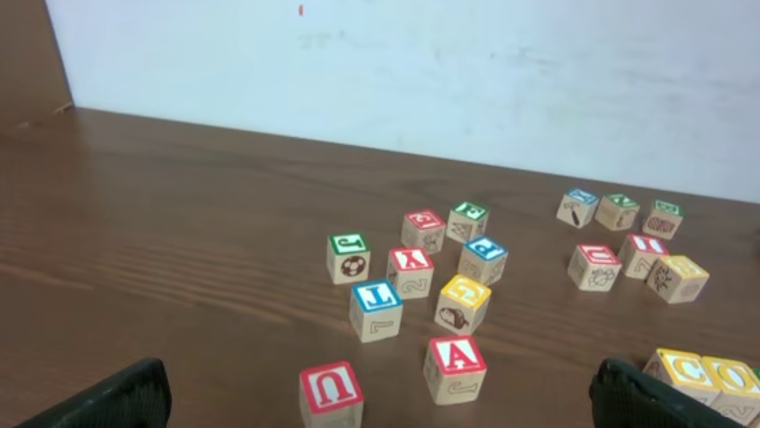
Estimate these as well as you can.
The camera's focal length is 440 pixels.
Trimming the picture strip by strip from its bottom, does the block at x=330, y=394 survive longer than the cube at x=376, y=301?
no
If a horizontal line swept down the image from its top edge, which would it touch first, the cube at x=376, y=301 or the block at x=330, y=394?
the cube
